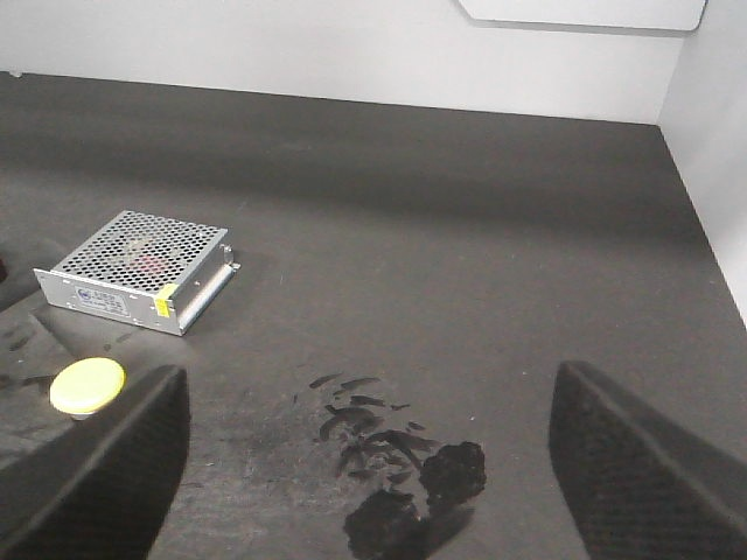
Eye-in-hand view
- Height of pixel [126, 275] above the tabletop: 3.9 cm
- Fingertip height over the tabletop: 23.1 cm
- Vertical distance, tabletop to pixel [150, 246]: 3.9 cm
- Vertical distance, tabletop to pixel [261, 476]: 0.0 cm
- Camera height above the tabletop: 32.8 cm
